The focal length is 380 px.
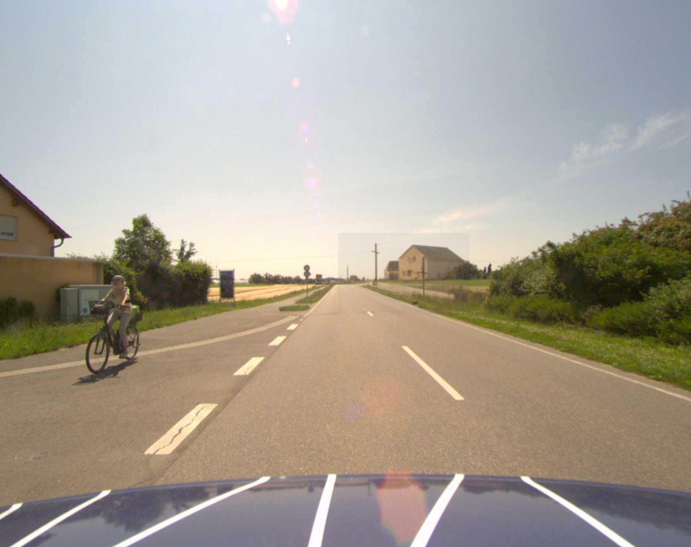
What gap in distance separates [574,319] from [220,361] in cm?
1015

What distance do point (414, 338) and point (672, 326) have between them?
18.5 feet

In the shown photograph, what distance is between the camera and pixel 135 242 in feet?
71.2

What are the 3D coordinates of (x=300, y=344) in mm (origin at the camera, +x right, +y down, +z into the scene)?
(-1258, 1935, 10097)

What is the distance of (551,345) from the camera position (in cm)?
929

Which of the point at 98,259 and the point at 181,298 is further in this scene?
the point at 181,298

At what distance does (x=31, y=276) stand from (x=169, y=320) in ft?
15.8

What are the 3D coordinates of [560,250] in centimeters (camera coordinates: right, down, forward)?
(698, -74, 1259)

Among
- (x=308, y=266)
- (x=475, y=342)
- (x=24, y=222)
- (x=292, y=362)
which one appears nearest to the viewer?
(x=292, y=362)

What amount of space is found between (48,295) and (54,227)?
894 cm

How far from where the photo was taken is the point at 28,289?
42.1 feet

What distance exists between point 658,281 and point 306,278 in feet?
89.9

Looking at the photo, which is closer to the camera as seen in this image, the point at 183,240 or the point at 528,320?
the point at 528,320

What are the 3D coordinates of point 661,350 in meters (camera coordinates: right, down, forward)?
(6.64, 1.64, 8.15)

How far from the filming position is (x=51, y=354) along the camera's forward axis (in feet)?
29.3

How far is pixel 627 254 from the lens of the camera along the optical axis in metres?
12.2

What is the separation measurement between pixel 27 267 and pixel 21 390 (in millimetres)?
8886

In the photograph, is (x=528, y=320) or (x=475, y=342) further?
(x=528, y=320)

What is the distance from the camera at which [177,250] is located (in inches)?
1079

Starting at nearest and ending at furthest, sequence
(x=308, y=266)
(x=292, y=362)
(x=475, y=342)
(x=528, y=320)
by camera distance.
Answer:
(x=292, y=362) → (x=475, y=342) → (x=528, y=320) → (x=308, y=266)

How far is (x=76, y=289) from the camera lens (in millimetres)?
13891

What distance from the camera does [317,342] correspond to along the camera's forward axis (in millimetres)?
10340

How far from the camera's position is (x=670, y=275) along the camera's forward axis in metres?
11.0
